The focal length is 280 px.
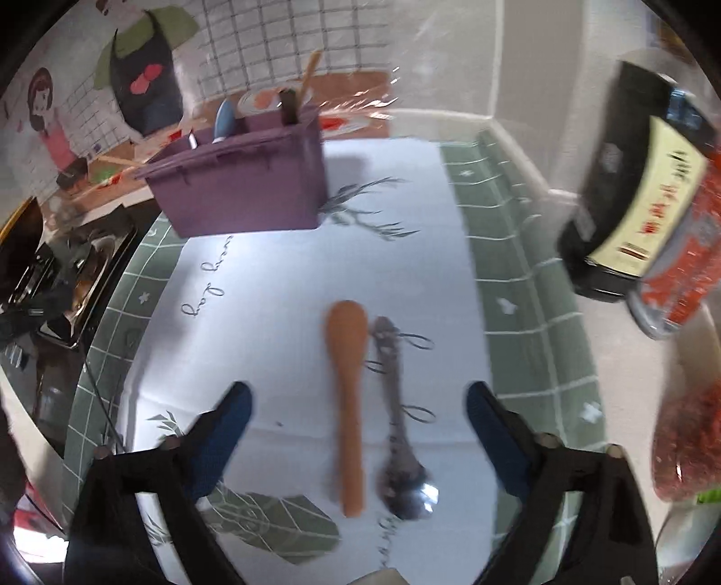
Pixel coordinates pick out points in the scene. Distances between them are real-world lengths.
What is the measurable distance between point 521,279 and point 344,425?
177 millimetres

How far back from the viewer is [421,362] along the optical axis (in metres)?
0.178

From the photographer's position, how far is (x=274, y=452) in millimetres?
150

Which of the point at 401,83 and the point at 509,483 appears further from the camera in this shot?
the point at 401,83

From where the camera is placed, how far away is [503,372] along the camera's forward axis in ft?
0.545

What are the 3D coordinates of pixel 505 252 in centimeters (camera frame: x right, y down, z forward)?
(13.0, -4.8, 21.9)

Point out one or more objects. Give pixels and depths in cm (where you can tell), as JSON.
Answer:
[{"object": "dark sauce bottle", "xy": [640, 180]}, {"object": "red-filled bottle", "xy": [689, 252]}, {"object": "wooden spoon", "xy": [347, 405], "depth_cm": 16.2}, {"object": "steel spoon", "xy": [396, 423], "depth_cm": 15.6}]

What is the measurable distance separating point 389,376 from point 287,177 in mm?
176

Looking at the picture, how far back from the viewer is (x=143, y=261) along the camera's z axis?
0.832 feet

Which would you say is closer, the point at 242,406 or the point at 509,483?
the point at 509,483

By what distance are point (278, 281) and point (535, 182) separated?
0.256 meters

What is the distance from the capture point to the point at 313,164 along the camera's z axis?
21.7cm

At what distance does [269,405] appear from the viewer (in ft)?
0.551

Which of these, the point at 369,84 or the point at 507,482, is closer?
the point at 507,482

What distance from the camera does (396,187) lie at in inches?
11.28

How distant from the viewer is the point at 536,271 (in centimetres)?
19.1

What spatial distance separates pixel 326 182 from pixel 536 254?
21.3 centimetres

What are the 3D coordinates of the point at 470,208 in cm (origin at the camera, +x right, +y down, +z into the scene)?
(11.4, -10.0, 25.7)
